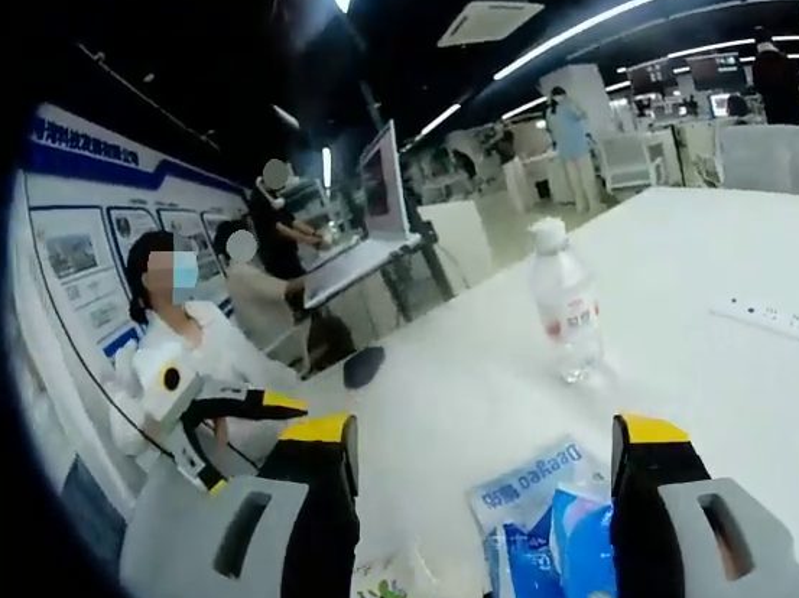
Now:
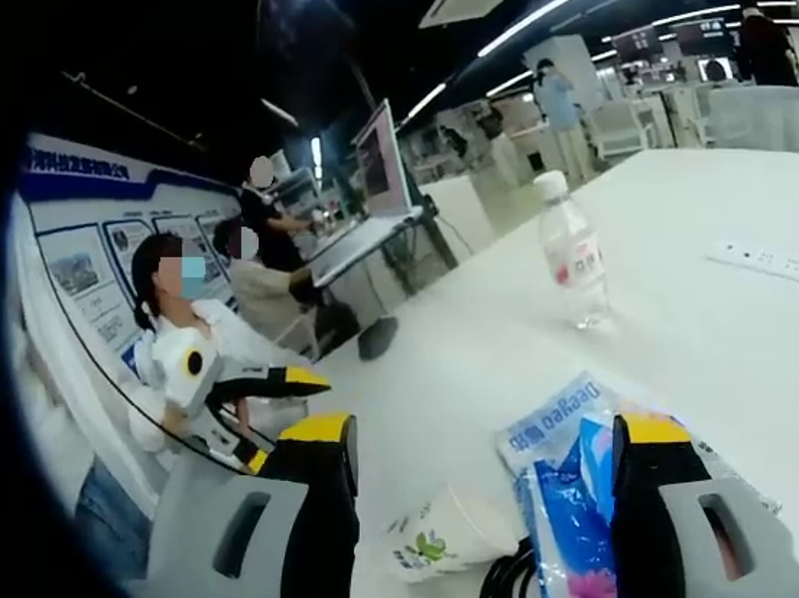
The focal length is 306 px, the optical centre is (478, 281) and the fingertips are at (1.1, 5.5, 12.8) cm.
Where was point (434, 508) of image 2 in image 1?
[398, 560]
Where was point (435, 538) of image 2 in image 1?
[397, 587]
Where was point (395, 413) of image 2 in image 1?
[373, 450]
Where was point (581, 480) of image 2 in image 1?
[549, 549]
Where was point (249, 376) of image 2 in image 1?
[227, 396]
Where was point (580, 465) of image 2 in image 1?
[549, 534]
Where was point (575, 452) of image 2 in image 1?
[547, 520]
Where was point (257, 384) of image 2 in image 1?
[235, 405]
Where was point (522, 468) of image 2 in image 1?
[491, 528]
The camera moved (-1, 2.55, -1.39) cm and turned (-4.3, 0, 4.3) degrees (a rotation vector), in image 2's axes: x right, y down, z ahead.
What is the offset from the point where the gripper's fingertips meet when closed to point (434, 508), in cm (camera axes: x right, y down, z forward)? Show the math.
Match in image 1: (398, 560)
Lens distortion: too large to triangulate
Depth ≈ 15.3 cm
Right of the camera ≈ -2.8 cm
Down from the camera ≈ 14.4 cm
From the fingertips = (right, down, depth) − fingertips = (-2.8, 14.4, 15.3) − (1.1, 5.5, 12.8) = (-3.9, 8.9, 2.5) cm
Would closing now pinch that exact spot? no
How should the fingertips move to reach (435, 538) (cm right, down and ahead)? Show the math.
Match in image 1: (397, 587)
Lens distortion: too large to triangulate
Depth ≈ 13.8 cm
Right of the camera ≈ -2.6 cm
Down from the camera ≈ 15.9 cm
From the fingertips = (right, down, depth) − fingertips = (-2.6, 15.9, 13.8) − (1.1, 5.5, 12.8) = (-3.7, 10.4, 1.0) cm
Would closing now pinch that exact spot? no
